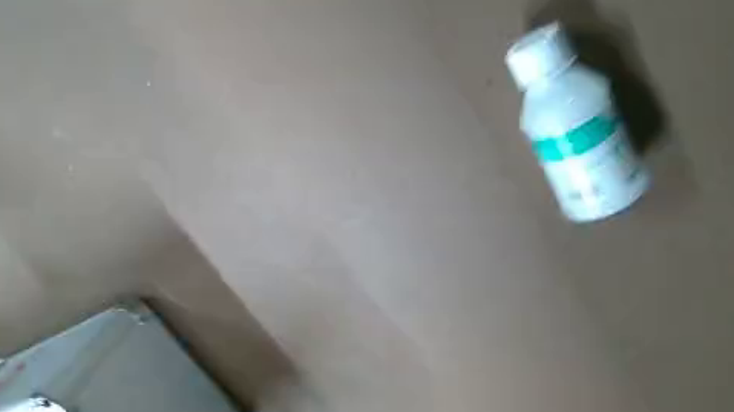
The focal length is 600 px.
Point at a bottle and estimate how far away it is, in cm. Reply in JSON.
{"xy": [572, 127], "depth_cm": 29.8}
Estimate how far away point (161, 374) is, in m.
0.459
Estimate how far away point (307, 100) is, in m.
0.364
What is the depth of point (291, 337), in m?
0.469
